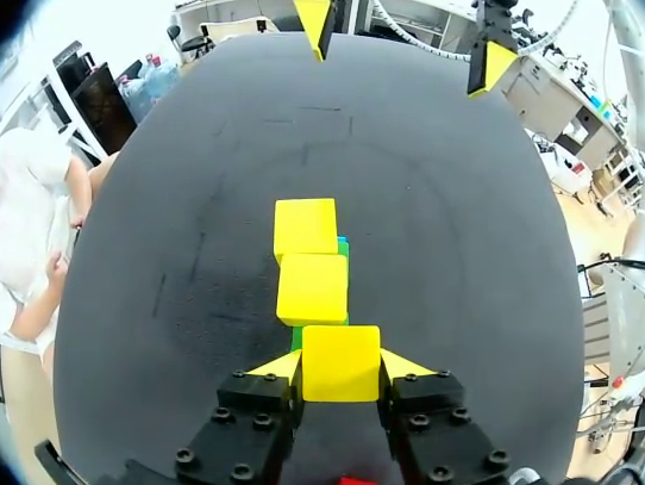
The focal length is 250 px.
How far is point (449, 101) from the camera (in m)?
0.331
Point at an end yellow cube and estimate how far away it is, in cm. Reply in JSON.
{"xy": [306, 222], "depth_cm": 12.3}
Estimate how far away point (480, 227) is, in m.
0.239
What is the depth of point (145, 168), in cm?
23.3
